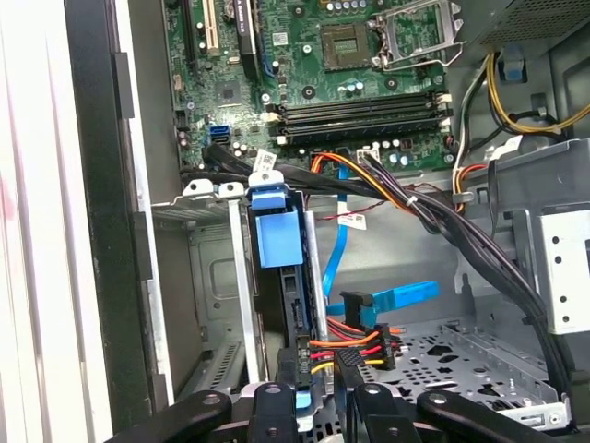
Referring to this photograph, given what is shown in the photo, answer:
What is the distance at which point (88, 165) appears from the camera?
16.4 centimetres

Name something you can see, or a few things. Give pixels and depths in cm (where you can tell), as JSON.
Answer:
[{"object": "blue flat cable", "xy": [396, 297]}, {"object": "motherboard", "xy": [350, 55], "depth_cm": 32.5}]

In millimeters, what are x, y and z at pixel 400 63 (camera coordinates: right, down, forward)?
(97, -145, 326)

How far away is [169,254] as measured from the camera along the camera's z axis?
10.44 inches

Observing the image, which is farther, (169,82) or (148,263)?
(169,82)

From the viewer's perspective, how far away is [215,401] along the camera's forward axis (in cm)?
10.4

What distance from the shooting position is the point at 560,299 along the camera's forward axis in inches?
7.21

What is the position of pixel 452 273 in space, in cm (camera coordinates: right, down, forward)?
(14.9, 4.5, 34.1)

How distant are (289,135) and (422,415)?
0.815 feet

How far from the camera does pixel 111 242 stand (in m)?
0.164

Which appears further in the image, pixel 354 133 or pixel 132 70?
pixel 354 133

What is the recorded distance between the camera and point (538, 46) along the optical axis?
0.318 m

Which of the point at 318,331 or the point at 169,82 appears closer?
the point at 318,331

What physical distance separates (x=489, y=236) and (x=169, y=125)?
0.259 metres

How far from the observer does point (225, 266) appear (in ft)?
1.089

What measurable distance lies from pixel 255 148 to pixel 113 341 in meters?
0.205

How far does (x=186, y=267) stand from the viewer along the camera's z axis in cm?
31.4

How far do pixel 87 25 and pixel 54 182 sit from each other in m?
0.073
